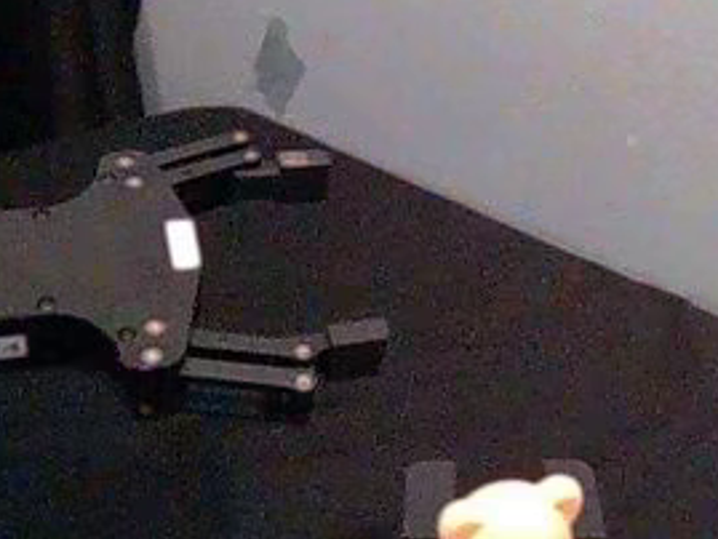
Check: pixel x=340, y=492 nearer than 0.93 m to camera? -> yes
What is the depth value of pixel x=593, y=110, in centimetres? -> Looks like 54.6 cm.
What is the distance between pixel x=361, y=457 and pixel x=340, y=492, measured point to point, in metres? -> Somewhere around 0.023 m.
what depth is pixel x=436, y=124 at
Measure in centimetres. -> Close to 65.8 cm.
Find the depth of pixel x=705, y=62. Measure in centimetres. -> 47.7 cm from the camera.
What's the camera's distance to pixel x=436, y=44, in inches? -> I'd estimate 24.9 in.
